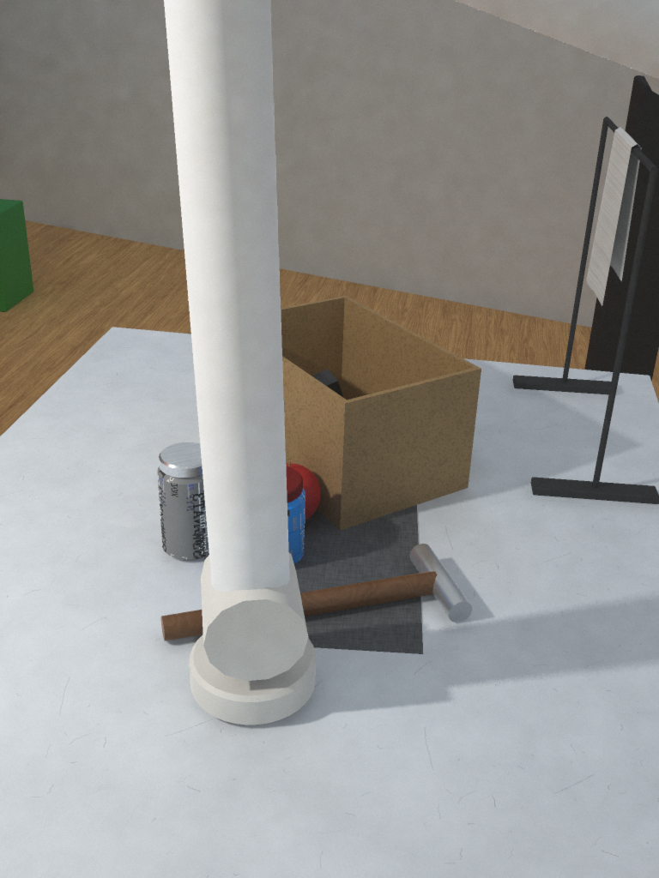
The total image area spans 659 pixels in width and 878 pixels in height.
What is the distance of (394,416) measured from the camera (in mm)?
1111

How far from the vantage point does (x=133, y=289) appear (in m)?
3.876

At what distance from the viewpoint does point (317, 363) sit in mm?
1395

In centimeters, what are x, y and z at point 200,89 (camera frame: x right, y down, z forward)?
(-8.5, -22.9, 62.1)

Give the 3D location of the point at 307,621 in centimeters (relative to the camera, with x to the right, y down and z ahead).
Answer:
(-2.3, 19.0, 98.9)

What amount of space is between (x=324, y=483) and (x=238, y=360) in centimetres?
45.3

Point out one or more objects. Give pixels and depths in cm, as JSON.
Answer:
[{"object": "jar", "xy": [183, 502], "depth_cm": 103.5}]

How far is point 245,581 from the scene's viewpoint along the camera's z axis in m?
0.807

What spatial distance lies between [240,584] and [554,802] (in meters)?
0.319

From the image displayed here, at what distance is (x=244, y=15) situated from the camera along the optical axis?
23.77 inches

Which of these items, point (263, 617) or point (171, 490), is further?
point (171, 490)

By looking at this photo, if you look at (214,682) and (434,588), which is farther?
(434,588)

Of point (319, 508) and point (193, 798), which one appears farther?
point (319, 508)

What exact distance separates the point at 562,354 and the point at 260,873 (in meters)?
2.885

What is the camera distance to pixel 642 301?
7.242ft

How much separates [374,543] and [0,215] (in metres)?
2.838

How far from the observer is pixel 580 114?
3.343 metres

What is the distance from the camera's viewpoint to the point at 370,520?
45.76 inches
